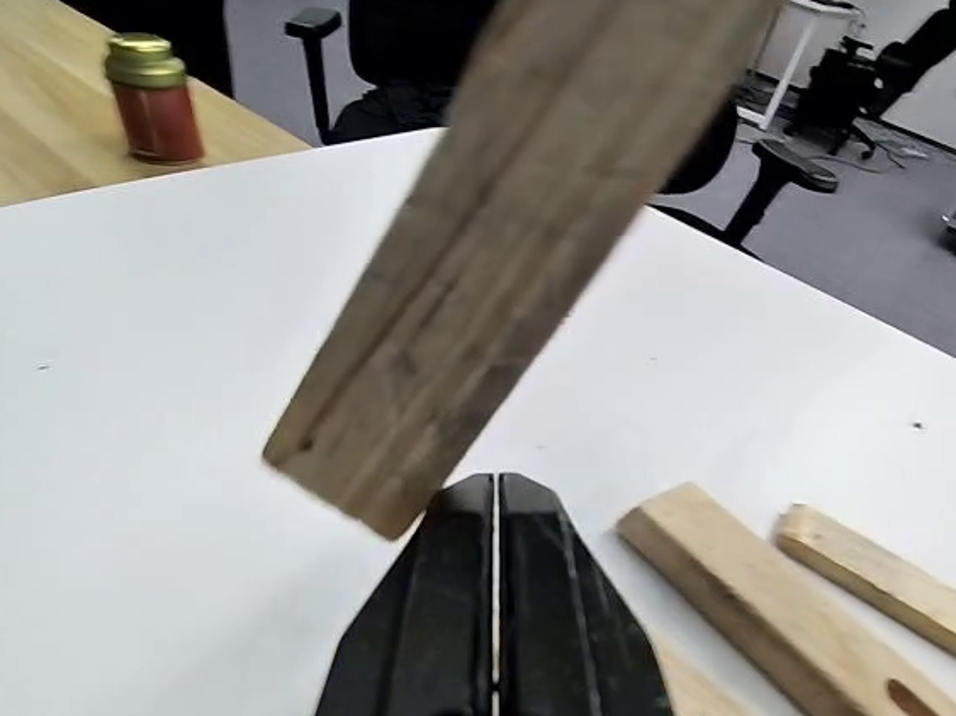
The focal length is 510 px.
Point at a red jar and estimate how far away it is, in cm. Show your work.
Pixel: (157, 99)
Edges: (117, 108), (188, 92)
Apparent size = sqrt((188 - 117)^2 + (108 - 92)^2) = 73 px
Physical size ≈ 5.3 cm
Distance = focal length * physical size / apparent size = 510 * 5.3 / 73 = 37.0 cm
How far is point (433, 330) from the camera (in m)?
0.084
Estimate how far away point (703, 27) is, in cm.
6.8
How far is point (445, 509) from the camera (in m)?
0.083
